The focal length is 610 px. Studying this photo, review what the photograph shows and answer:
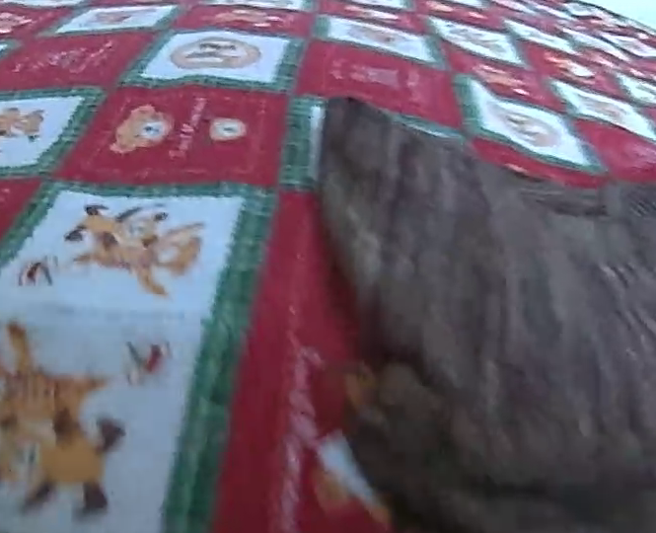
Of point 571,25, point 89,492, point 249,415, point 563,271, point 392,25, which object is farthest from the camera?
point 571,25

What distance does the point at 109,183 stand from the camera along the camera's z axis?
234 millimetres

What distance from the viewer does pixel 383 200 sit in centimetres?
23.1

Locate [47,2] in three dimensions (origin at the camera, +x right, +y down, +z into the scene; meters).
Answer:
(-0.240, -0.250, 0.464)

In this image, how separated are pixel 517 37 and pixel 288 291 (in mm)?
510

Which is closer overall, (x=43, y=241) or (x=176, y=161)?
(x=43, y=241)

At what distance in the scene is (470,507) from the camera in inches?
5.25

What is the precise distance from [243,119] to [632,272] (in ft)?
0.634

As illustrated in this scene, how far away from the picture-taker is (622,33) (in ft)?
2.709

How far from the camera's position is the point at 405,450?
0.144m

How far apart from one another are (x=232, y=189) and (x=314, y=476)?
0.437 ft

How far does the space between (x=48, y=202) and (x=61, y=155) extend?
0.137ft

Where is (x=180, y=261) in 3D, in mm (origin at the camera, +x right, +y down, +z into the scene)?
(-49, -3, 196)

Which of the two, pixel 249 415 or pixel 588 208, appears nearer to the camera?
pixel 249 415

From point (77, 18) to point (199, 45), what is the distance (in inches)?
5.44

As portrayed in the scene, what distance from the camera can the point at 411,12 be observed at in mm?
560

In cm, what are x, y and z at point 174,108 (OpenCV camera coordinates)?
(-7.6, -8.3, 29.4)

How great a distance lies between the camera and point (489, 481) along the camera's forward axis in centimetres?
14.0

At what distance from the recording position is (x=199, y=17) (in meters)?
0.423

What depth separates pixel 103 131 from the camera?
269 millimetres

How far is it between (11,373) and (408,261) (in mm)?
131

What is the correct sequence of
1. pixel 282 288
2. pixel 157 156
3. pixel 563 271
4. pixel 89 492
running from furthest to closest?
pixel 157 156
pixel 563 271
pixel 282 288
pixel 89 492

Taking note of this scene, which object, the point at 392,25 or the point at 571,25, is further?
the point at 571,25
